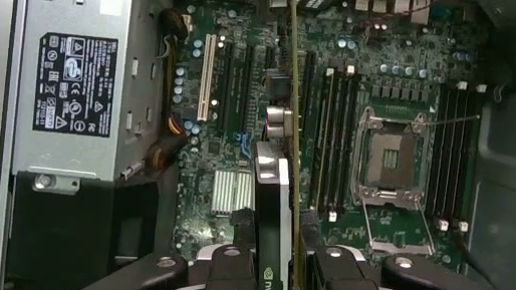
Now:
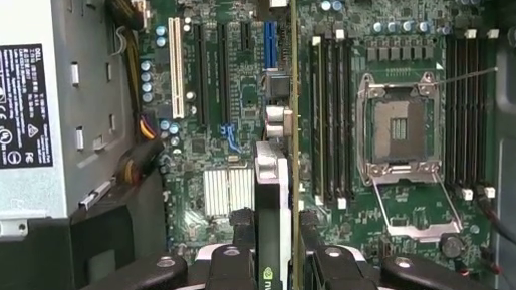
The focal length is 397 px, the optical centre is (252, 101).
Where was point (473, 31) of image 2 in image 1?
[464, 83]
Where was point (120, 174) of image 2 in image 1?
[149, 159]
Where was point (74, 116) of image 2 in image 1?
[129, 101]
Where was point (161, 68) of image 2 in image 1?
[192, 75]
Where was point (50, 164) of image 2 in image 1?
[107, 135]
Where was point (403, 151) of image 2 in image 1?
[391, 178]
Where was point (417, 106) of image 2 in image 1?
[408, 141]
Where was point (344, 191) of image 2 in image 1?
[336, 206]
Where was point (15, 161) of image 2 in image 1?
[80, 129]
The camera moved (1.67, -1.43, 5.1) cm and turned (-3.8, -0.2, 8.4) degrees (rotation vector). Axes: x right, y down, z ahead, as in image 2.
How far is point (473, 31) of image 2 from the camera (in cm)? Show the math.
In image 1: (464, 83)
Lens distortion: small
Corrected for the turn = (464, 83) rotated by (3.8, 0.2, -8.4) degrees = (461, 25)
Disparity in x = 461 - 473 = -12 px
Pixels from centre = 461 - 252 = 209 px
Depth = (focal length * move right - pixels from centre * move ahead) / disparity = (397 * 1.67 - 209 * 5.1) / (-12) = (662.99 - 1065.9) / (-12) = -402.91 / (-12) = 33.6 cm
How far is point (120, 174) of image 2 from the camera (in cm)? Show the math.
In image 1: (149, 159)
Lens distortion: small
Corrected for the turn = (149, 159) rotated by (3.8, 0.2, -8.4) degrees = (159, 147)
Disparity in x = 159 - 120 = 39 px
Pixels from centre = 159 - 252 = -93 px
Depth = (focal length * move right - pixels from centre * move ahead) / disparity = (397 * 1.67 - (-93) * 5.1) / 39 = (662.99 - (-474.3)) / 39 = 1137.29 / 39 = 29.2 cm
